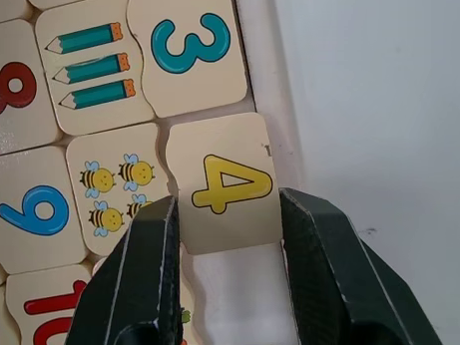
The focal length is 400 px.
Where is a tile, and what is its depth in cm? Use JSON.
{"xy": [92, 55], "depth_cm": 11.0}
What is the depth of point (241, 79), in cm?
10.8
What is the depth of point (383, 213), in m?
0.113
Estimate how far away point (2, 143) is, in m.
0.116
